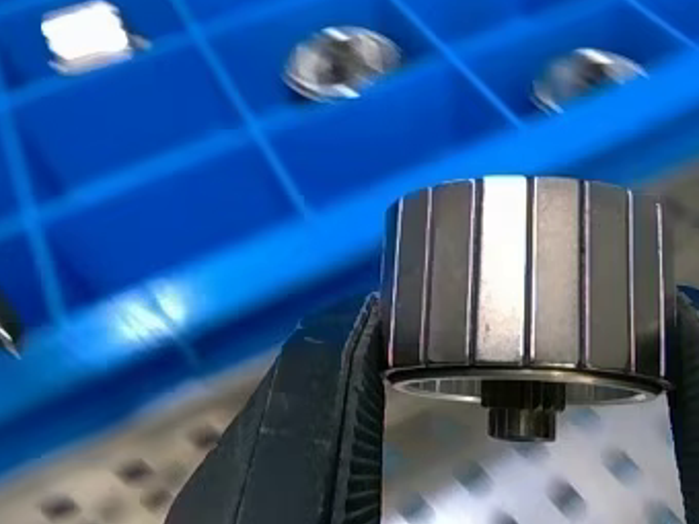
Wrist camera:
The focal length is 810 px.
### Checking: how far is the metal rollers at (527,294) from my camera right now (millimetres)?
About 85 mm from the camera.

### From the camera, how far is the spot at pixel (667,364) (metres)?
Its depth is about 0.087 m.

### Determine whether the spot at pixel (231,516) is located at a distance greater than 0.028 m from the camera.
yes

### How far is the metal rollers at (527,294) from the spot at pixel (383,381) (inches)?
It's about 0.8 in.

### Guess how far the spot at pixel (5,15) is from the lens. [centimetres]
I'd say 25.4 cm.

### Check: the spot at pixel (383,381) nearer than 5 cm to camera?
no

